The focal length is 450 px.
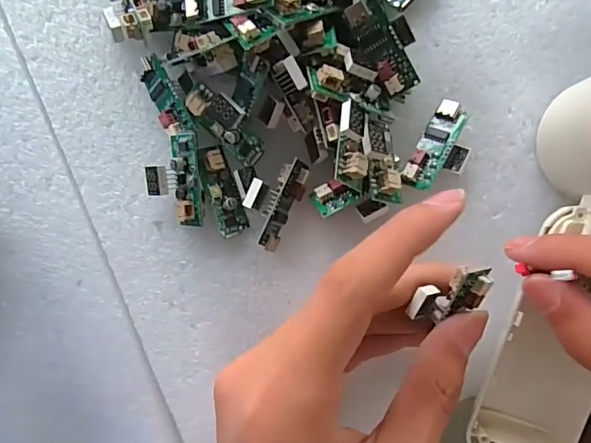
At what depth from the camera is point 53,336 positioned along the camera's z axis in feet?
0.640

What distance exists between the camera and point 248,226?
19.5 cm

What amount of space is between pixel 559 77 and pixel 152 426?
0.235 m

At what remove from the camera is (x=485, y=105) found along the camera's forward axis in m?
0.198

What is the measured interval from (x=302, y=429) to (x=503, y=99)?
160 millimetres

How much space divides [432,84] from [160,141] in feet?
0.395

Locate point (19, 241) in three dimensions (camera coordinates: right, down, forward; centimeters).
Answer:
(-11.9, 0.9, 19.5)

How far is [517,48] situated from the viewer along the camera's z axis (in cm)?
20.0

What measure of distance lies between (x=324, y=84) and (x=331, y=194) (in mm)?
44

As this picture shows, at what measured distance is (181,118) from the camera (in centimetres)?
18.8

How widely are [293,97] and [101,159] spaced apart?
0.087 meters

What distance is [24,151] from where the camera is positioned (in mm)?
195

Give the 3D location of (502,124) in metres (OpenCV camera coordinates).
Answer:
(0.091, -0.043, 0.199)

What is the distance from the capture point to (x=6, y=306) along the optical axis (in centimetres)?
19.5

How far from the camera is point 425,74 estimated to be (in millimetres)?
196

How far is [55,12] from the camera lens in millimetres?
196

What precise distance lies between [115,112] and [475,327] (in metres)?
0.168

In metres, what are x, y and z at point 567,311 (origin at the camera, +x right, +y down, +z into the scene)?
(0.096, 0.032, 0.159)
